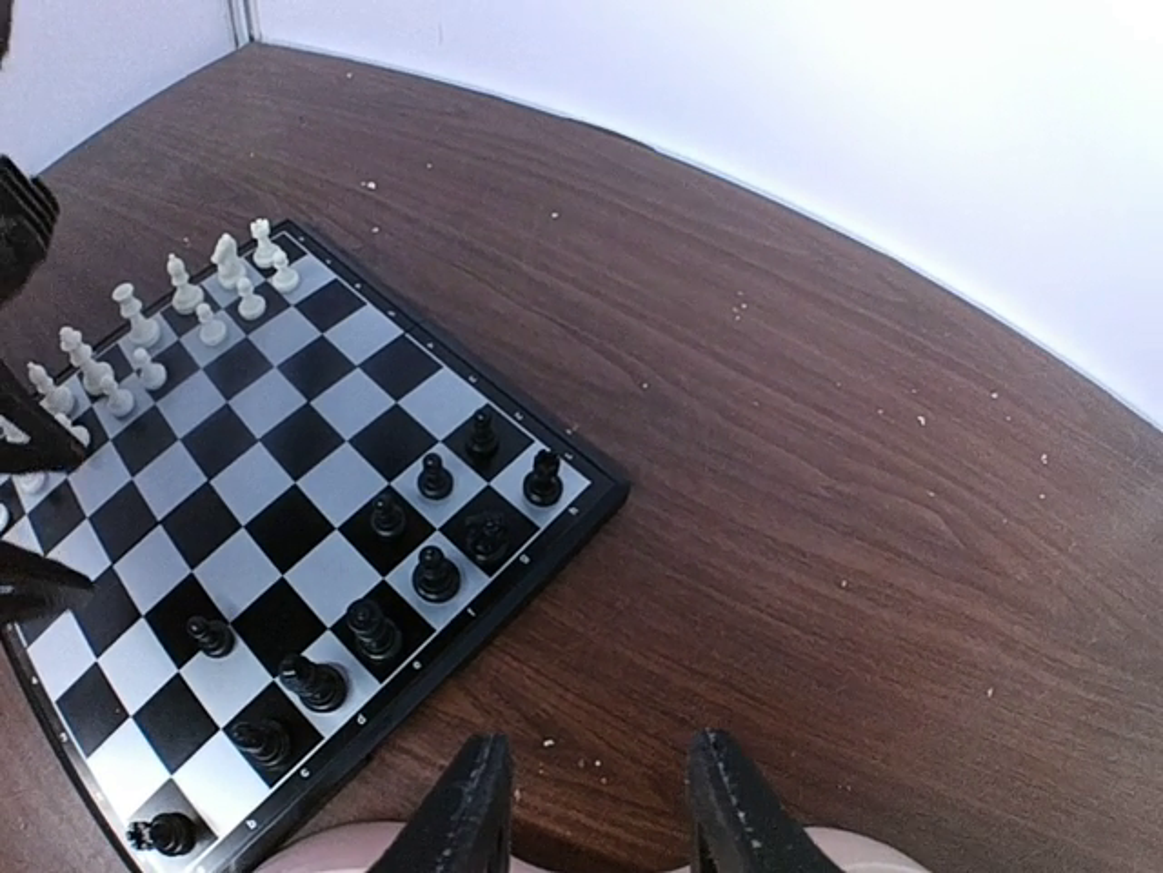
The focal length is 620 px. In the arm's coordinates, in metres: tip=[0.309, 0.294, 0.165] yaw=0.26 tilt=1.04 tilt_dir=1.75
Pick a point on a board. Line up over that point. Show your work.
Board: pixel (215, 504)
Spot straight below the gripper: (554, 795)
Gap right in the image ≈ -0.158 m
Gap up in the image ≈ 0.109 m
Image right, in the arm's axes = (cos(yaw), sin(yaw)) = (cos(0.26), sin(0.26)) = (0.966, 0.257)
Image up, in the arm's axes = (-sin(yaw), cos(yaw)) = (-0.257, 0.966)
Move = gap right × image right + gap up × image up = -0.158 × (0.966, 0.257) + 0.109 × (-0.257, 0.966) = (-0.181, 0.065) m
Target = tip + move = (0.309, 0.294) + (-0.181, 0.065) = (0.128, 0.359) m
Distance to move = √((-0.181)² + 0.065²) = 0.192 m
Lined up already (within 0.02 m)? 0.192 ≥ 0.02, so no
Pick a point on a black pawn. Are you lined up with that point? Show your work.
Black pawn: pixel (317, 682)
Spot straight below the gripper: (554, 795)
Gap right in the image ≈ -0.091 m
Gap up in the image ≈ 0.035 m
Image right, in the arm's axes = (cos(yaw), sin(yaw)) = (cos(0.26), sin(0.26)) = (0.966, 0.257)
Image up, in the arm's axes = (-sin(yaw), cos(yaw)) = (-0.257, 0.966)
Move = gap right × image right + gap up × image up = -0.091 × (0.966, 0.257) + 0.035 × (-0.257, 0.966) = (-0.097, 0.010) m
Target = tip + move = (0.309, 0.294) + (-0.097, 0.010) = (0.212, 0.304) m
Distance to move = √((-0.097)² + 0.010²) = 0.098 m
Lined up (within 0.02 m)? 0.098 ≥ 0.02, so no
